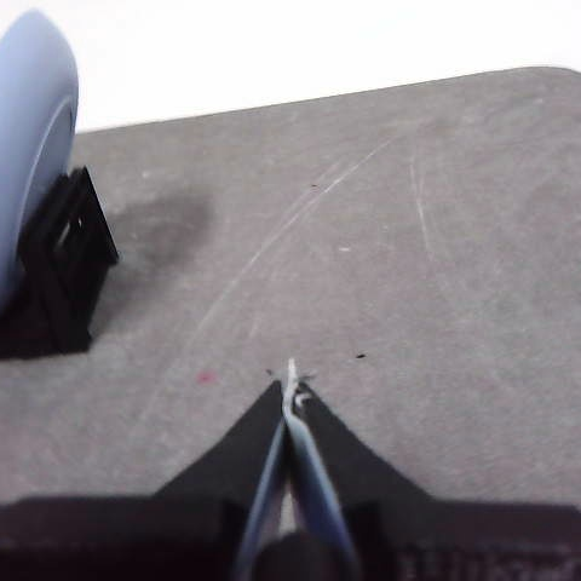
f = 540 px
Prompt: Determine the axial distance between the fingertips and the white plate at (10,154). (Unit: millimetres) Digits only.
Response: 156

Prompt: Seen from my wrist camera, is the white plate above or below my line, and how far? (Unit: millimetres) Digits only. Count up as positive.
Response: +37

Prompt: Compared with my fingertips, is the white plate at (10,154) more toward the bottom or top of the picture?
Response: top

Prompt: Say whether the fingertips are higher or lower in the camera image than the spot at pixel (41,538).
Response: higher

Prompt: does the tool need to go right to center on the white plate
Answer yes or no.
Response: no

